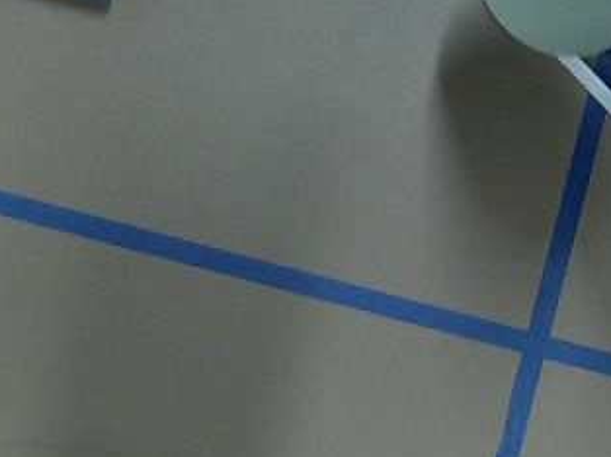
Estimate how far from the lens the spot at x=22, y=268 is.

39.9cm.

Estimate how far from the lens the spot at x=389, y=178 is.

39.5cm.

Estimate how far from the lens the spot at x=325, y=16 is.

40.5cm.

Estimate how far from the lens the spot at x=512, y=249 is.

38.8cm.

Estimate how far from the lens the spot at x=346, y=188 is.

39.5cm.

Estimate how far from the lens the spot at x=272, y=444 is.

38.4cm.

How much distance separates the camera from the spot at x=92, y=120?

40.5cm.

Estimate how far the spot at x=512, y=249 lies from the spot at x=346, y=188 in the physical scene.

7.7cm.

